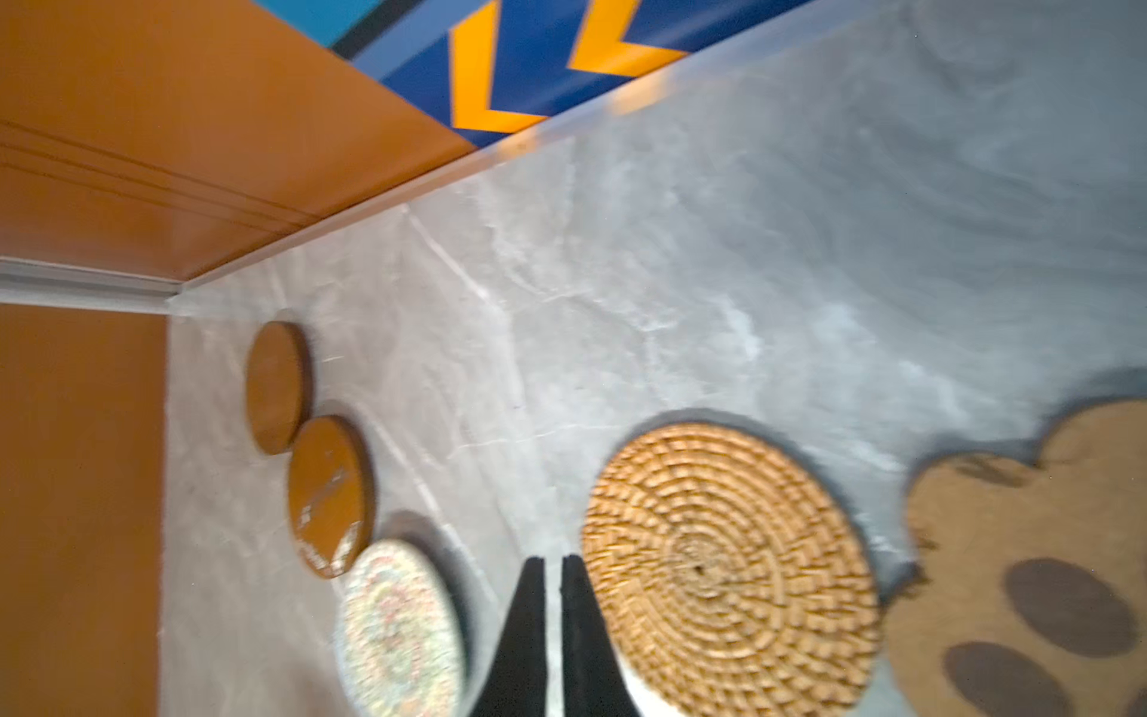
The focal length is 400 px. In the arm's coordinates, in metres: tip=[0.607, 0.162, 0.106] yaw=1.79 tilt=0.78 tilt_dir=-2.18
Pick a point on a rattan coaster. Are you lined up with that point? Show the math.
Rattan coaster: at (730, 576)
Where the gripper would land if lowered vertically: (669, 493)
Error right in the image ≈ 0.022 m
Error up in the image ≈ -0.025 m
Image right, in the arm's axes = (cos(yaw), sin(yaw)) = (cos(1.79), sin(1.79)) = (-0.217, 0.976)
Image up, in the arm's axes = (-sin(yaw), cos(yaw)) = (-0.976, -0.217)
Move = error right * image right + error up * image up = 0.022 * (-0.217, 0.976) + (-0.025) * (-0.976, -0.217) = (0.020, 0.027) m
New position = tip + move = (0.607, 0.162) + (0.020, 0.027) = (0.627, 0.189) m
Length of the move = sqrt(0.020^2 + 0.027^2) = 0.034 m
Lined up (within 0.02 m)? 0.034 >= 0.02, so no
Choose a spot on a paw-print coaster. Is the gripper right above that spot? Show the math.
Paw-print coaster: at (1017, 623)
Where the gripper would land if lowered vertically: (669, 493)
Error right in the image ≈ 0.096 m
Error up in the image ≈ -0.020 m
Image right, in the arm's axes = (cos(yaw), sin(yaw)) = (cos(1.79), sin(1.79)) = (-0.217, 0.976)
Image up, in the arm's axes = (-sin(yaw), cos(yaw)) = (-0.976, -0.217)
Move = error right * image right + error up * image up = 0.096 * (-0.217, 0.976) + (-0.020) * (-0.976, -0.217) = (-0.001, 0.098) m
New position = tip + move = (0.607, 0.162) + (-0.001, 0.098) = (0.606, 0.260) m
Length of the move = sqrt((-0.001)^2 + 0.098^2) = 0.098 m
Lined up (within 0.02 m)? 0.098 >= 0.02, so no
